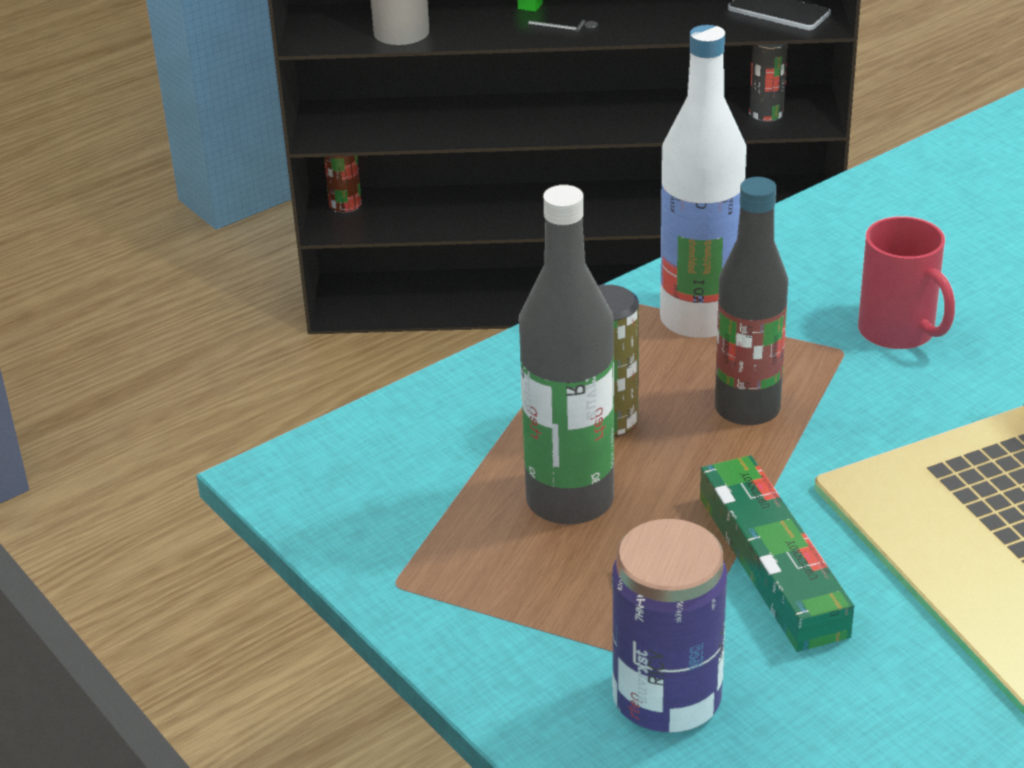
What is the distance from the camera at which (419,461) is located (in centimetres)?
171.4

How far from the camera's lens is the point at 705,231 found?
1.78 meters

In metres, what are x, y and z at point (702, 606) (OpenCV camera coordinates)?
(0.135, 0.157, 1.368)

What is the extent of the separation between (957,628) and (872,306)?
1.320 ft

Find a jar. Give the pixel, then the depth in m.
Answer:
(668, 625), 1.372 m

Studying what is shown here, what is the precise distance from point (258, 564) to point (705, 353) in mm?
1107

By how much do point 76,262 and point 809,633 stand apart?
2183 mm

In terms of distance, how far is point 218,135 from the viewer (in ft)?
11.05

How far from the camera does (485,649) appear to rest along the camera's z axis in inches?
59.95

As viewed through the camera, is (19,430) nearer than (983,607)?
No

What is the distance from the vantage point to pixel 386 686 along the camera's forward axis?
2548mm

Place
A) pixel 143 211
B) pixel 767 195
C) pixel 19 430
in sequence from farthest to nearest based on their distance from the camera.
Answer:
pixel 143 211
pixel 19 430
pixel 767 195

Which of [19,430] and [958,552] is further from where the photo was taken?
[19,430]

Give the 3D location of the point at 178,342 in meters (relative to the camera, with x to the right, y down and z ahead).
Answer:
(-0.550, -0.068, 3.193)

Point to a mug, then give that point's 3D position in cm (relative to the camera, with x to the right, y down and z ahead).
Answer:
(903,283), at (36.0, -9.2, 177.8)

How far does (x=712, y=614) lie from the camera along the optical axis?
1.38m

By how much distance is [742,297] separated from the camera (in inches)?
65.24

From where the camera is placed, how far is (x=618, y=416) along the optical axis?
67.43 inches

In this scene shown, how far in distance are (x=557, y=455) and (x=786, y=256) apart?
1.552 feet
